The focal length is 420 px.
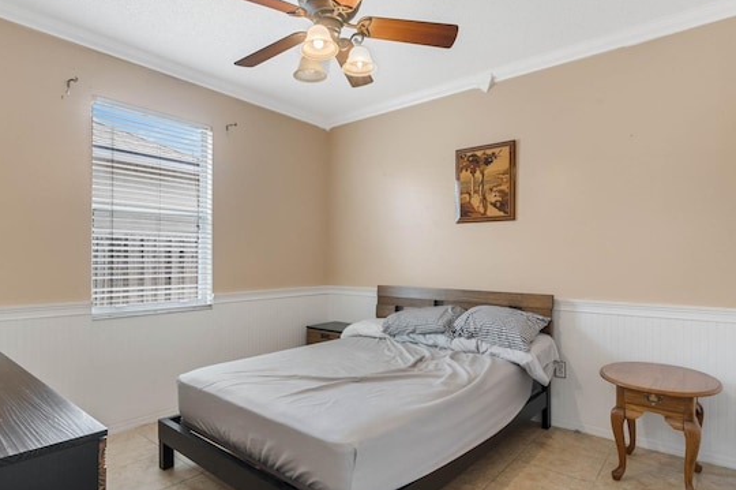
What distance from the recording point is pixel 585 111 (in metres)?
3.07

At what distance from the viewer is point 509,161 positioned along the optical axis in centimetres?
339

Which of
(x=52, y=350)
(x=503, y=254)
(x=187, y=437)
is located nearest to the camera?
(x=187, y=437)

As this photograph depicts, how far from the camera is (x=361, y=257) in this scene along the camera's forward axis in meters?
4.41

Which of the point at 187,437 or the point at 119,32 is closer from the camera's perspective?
the point at 187,437

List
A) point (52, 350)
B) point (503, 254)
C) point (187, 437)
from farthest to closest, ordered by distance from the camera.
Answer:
point (503, 254) → point (52, 350) → point (187, 437)

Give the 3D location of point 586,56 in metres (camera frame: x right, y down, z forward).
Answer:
(1.58, -1.36, 3.05)

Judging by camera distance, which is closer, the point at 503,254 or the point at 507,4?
the point at 507,4

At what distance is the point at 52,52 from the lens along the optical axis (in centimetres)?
275

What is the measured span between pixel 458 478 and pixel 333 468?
114cm

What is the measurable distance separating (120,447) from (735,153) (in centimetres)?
427

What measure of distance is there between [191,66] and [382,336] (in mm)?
2632

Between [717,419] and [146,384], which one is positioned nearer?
[717,419]

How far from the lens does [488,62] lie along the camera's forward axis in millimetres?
3305

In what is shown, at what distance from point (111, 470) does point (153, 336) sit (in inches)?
39.7

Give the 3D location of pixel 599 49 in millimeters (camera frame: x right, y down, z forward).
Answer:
(1631, -1374, 2989)

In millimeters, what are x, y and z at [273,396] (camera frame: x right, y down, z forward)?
(-459, 735, 2031)

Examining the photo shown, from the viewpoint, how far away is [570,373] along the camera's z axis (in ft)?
10.1

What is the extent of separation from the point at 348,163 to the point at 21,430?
12.6 ft

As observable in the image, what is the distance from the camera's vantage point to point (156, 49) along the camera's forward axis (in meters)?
3.08

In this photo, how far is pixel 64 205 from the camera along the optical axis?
2783 millimetres

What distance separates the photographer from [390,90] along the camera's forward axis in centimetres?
387

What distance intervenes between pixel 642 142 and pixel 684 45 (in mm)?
628
